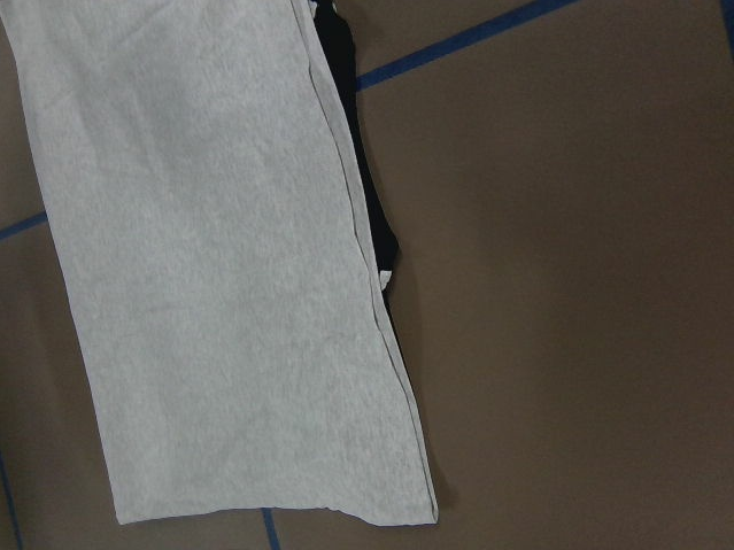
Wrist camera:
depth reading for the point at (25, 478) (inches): 24
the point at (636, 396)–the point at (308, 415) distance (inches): 9
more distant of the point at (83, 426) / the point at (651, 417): point at (83, 426)
